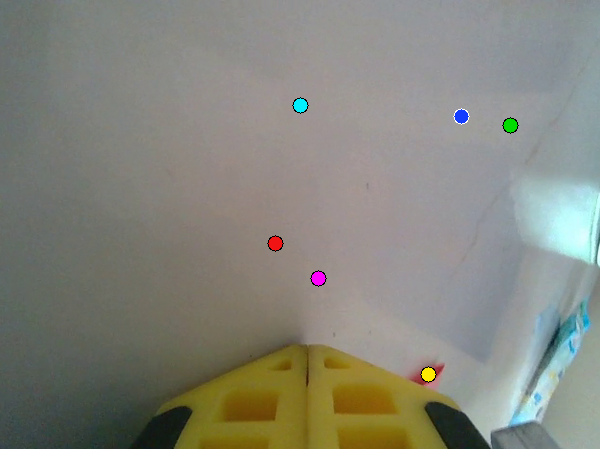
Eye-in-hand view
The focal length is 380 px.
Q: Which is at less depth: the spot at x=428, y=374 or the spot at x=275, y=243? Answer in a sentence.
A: Comparing the spot at x=428, y=374 and the spot at x=275, y=243, the smaller distance from the camera belongs to the spot at x=275, y=243.
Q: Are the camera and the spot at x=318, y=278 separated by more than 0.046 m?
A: yes
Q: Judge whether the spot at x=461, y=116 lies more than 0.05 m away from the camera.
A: yes
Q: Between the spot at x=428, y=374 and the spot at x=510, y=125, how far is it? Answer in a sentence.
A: The distance of the spot at x=510, y=125 from the spot at x=428, y=374 is about 0.109 m.
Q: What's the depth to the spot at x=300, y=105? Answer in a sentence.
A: In camera coordinates, the spot at x=300, y=105 has a depth of 0.071 m.
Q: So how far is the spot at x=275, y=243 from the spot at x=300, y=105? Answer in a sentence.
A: Measured in 3D, the distance from the spot at x=275, y=243 to the spot at x=300, y=105 is 0.027 m.
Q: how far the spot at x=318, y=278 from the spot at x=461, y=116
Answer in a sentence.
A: The segment joining the spot at x=318, y=278 and the spot at x=461, y=116 has a length of 0.071 m.
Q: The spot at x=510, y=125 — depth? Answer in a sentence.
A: The spot at x=510, y=125 appears at a camera distance of 0.146 m.
